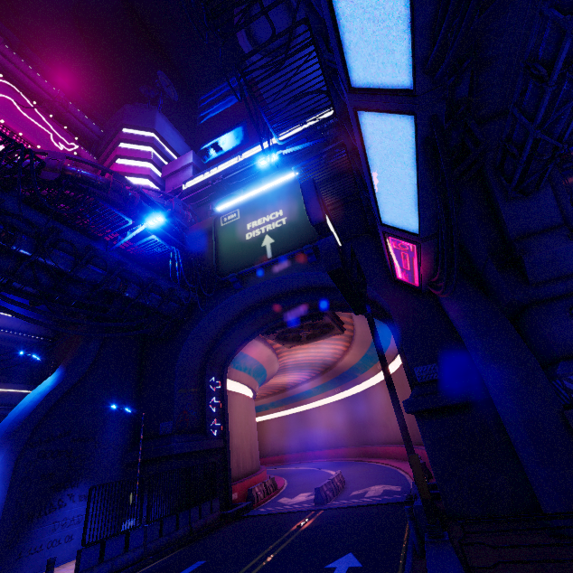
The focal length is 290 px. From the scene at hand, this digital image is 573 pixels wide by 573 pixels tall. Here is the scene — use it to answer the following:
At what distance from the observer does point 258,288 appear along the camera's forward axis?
60.5ft

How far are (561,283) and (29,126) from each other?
36100 mm

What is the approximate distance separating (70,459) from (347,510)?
44.8 feet

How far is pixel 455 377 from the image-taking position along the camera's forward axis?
39.2 feet

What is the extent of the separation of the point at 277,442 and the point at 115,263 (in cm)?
5045

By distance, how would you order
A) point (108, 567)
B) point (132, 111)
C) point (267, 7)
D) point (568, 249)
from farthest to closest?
point (132, 111) → point (108, 567) → point (568, 249) → point (267, 7)

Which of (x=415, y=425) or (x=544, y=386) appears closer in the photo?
(x=544, y=386)

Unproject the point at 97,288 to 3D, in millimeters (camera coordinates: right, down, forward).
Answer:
(-9264, 113, 14177)

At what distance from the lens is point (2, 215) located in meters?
10.9

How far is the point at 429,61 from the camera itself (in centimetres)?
457

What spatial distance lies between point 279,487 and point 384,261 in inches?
821

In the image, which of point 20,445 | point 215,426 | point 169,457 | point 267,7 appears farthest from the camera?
point 215,426

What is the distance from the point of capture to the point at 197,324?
1864 cm

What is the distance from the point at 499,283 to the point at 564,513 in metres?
7.68

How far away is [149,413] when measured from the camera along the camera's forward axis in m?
17.5

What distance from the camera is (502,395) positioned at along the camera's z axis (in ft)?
29.5

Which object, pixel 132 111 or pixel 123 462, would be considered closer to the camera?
pixel 123 462

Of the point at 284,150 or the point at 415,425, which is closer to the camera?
the point at 284,150

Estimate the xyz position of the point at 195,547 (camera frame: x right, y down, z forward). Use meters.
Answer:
(-3.91, 11.22, 12.45)

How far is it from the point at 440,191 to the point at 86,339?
18.6 metres

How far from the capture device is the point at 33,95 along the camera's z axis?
25.0 m

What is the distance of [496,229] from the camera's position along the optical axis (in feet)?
36.1

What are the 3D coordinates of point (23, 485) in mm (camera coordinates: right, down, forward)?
(-10994, 8346, 12141)
